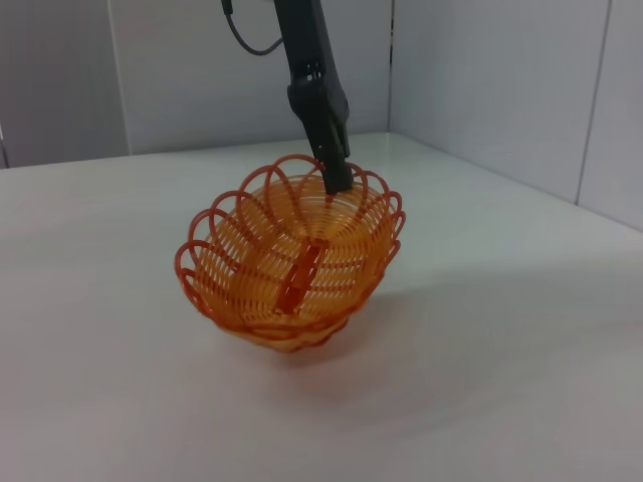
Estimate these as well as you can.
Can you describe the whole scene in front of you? A black arm-like tool reaches down from the top of the view to the rim of a tilted orange woven basket. Below is a plain white surface with nothing else on it. Pale grey-white panels stand behind it and to the right.
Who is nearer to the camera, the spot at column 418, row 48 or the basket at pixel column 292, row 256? The basket at pixel column 292, row 256.
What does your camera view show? An orange woven basket with a looped rim is tilted up by a black arm-like tool above a white surface.
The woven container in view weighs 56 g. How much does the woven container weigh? It weighs 56 g.
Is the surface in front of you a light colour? Yes, it's white.
